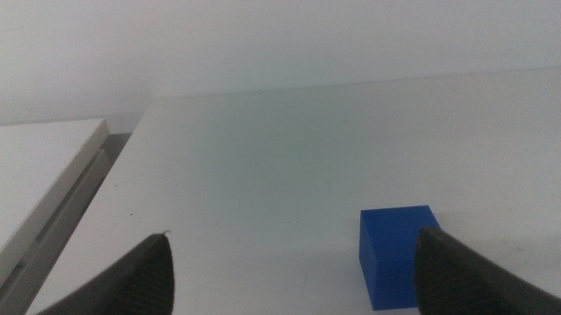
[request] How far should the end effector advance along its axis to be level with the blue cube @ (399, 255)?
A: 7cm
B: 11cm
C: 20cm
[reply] B
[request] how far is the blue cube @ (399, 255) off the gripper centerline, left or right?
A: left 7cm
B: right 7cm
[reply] B
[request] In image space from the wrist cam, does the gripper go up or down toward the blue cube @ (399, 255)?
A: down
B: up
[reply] A
